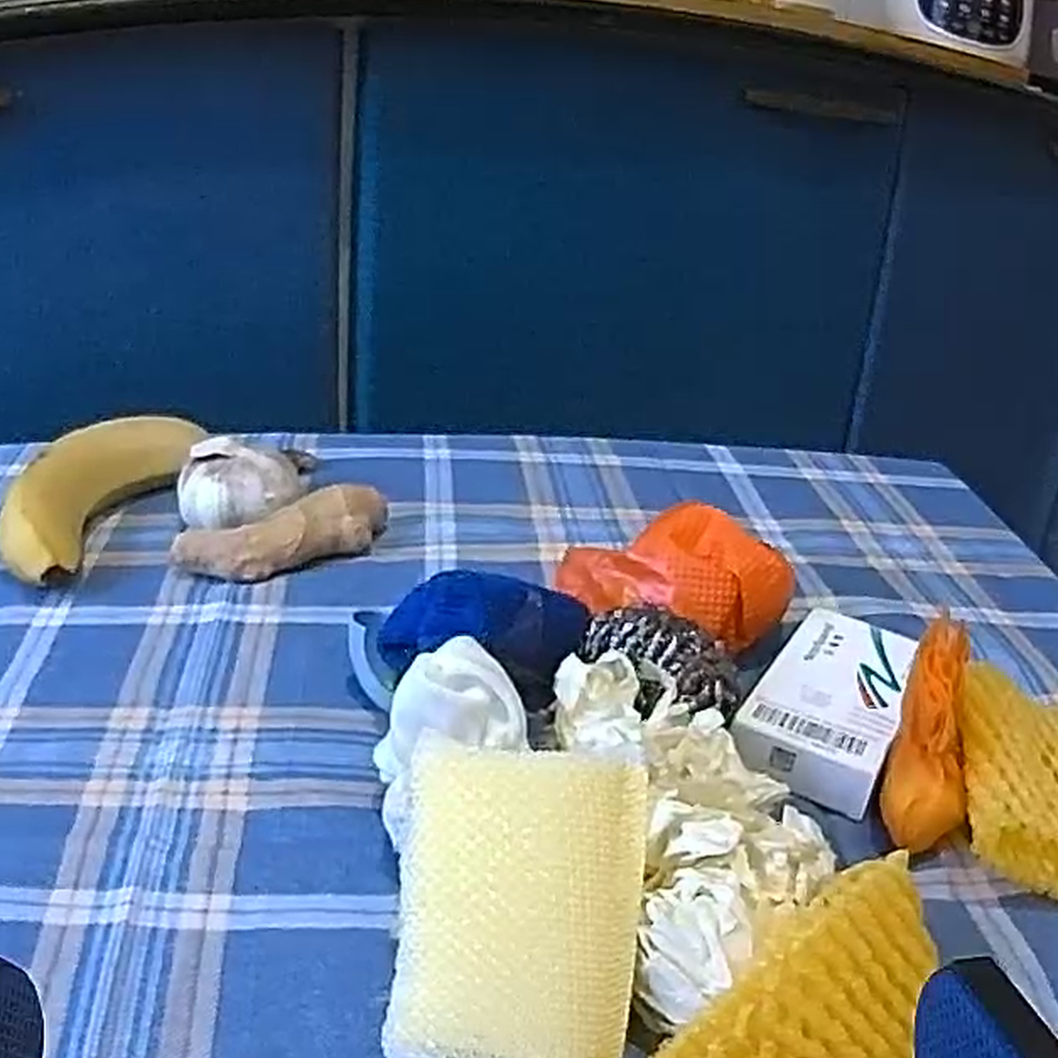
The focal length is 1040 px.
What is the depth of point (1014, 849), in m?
0.27
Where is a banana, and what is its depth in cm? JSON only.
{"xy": [112, 458], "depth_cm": 44.9}
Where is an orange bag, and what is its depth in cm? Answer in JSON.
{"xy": [918, 793], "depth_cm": 28.4}
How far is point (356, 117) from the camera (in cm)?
58.0
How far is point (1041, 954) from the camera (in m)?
0.26
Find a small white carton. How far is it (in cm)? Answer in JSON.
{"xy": [825, 709], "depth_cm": 32.2}
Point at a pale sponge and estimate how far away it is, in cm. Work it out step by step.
Position in the image: (525, 847)
Edge pixels: (399, 931), (634, 957)
Size in the image = sqrt((634 - 399)**2 + (957 - 931)**2) = 236 px
True size ~ 5.1 cm
Depth = focal length * true size / size in the image = 1040 * 5.1 / 236 = 22.5 cm
